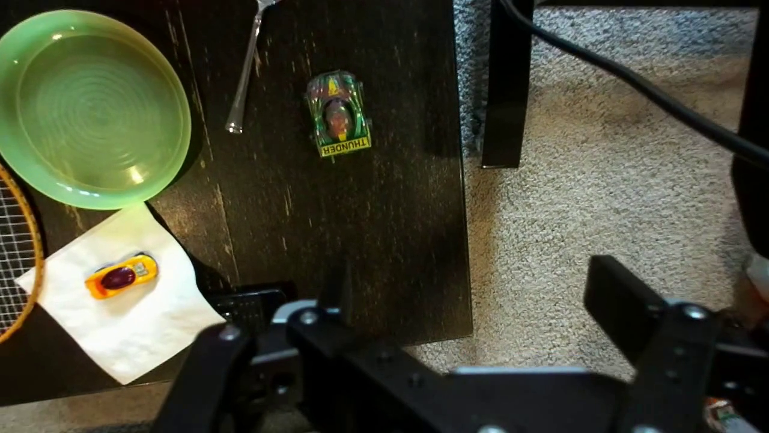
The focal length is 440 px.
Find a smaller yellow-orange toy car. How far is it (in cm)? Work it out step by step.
Position in the image: (127, 274)
Endpoints: (89, 289), (155, 262)
Apparent span = sqrt((155 - 89)^2 + (289 - 262)^2) = 71 px
True span ≈ 7.2 cm
Depth = focal length * true span / apparent span = 440 * 7.2 / 71 = 44.6 cm
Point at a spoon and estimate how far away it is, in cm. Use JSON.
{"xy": [233, 125], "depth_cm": 45.7}
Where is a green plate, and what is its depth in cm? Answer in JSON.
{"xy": [94, 107], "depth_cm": 43.8}
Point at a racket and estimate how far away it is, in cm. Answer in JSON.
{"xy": [20, 235], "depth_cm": 46.5}
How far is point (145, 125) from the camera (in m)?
0.448
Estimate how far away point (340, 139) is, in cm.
42.9
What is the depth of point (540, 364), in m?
1.028
